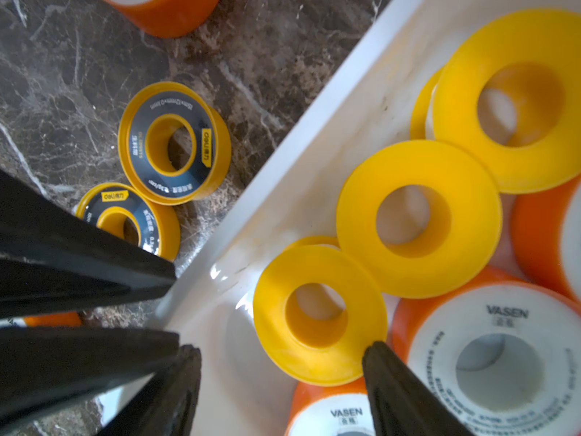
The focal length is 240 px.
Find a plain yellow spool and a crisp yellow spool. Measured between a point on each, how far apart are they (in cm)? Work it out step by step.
Plain yellow spool: pixel (422, 268), depth ≈ 9.6 cm
Crisp yellow spool: pixel (316, 348), depth ≈ 10.5 cm
Difference across the image ≈ 5.3 cm
Depth difference = 10.5 − 9.6 = 0.9 cm
Distance = √(difference across the image² + depth difference²) = √(5.3² + 0.9²) = 5.4 cm
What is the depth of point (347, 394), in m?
0.109
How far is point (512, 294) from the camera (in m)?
0.092
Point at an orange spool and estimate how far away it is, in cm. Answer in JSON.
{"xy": [168, 19], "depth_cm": 12.0}
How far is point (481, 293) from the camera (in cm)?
9.4
